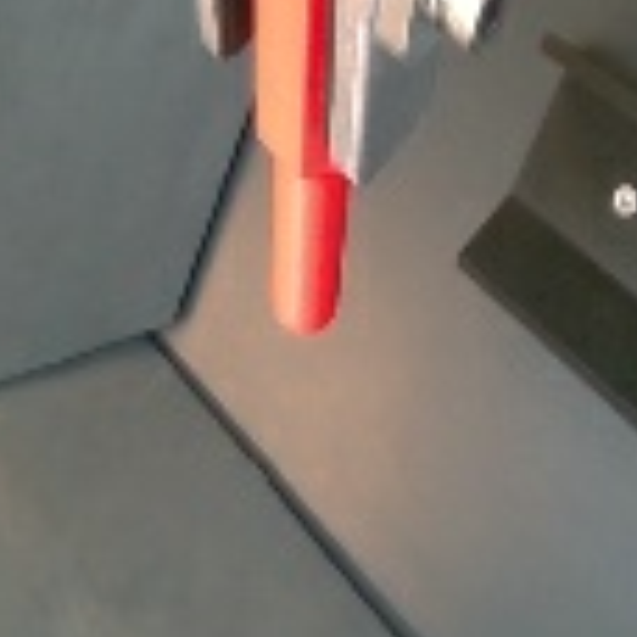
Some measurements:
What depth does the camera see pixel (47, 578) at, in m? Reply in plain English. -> Seen from the camera, pixel (47, 578) lies at a depth of 0.478 m.
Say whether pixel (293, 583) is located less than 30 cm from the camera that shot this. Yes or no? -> No
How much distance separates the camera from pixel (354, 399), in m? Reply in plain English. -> The camera sees pixel (354, 399) at a depth of 0.471 m.
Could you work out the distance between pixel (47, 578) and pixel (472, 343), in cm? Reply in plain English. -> Going straight from pixel (47, 578) to pixel (472, 343) covers 24.8 cm.
